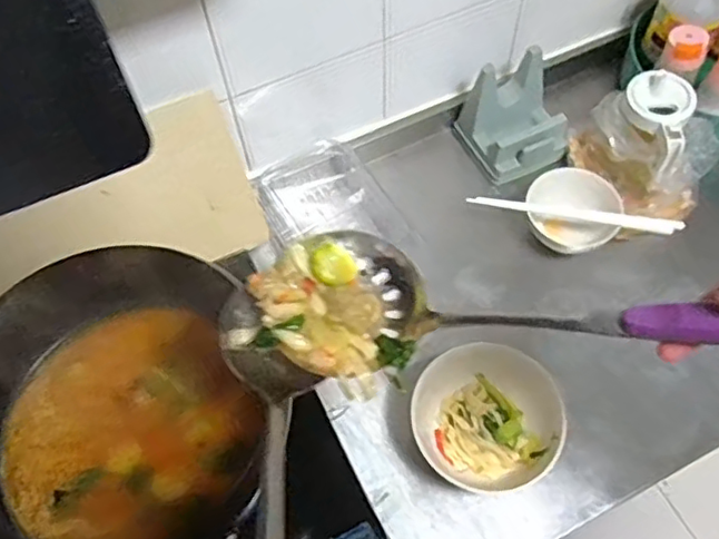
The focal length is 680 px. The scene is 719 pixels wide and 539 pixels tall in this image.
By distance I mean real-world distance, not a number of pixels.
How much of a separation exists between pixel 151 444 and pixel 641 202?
635 millimetres

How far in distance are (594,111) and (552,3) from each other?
0.959ft

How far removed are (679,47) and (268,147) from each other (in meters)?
0.524

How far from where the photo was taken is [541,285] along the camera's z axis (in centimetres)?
85.3

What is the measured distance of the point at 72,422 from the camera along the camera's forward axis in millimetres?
592

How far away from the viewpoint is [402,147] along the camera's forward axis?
0.972 m

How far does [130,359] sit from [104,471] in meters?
0.104

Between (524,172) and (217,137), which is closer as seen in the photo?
(217,137)

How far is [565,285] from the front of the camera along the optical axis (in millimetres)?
844

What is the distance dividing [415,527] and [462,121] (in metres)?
0.532

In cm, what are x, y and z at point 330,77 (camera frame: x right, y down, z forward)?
(-3.6, -23.7, 83.7)

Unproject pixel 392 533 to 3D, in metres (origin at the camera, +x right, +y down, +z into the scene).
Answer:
(0.034, 0.274, 0.702)

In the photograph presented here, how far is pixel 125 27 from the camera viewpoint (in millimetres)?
693

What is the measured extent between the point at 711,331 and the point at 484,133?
1.948 feet

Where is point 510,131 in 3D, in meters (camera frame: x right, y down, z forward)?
(0.203, -0.185, 0.911)

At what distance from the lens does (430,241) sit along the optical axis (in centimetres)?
89.2

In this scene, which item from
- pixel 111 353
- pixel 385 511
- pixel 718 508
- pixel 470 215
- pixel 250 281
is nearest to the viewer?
pixel 250 281

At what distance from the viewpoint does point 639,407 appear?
2.450 feet

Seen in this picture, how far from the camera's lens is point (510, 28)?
89.0 cm

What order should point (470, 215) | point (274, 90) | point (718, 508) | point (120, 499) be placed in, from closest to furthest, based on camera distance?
point (120, 499)
point (274, 90)
point (470, 215)
point (718, 508)

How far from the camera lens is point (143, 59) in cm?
72.1

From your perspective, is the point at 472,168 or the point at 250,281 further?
the point at 472,168

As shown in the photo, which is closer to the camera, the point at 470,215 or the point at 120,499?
the point at 120,499
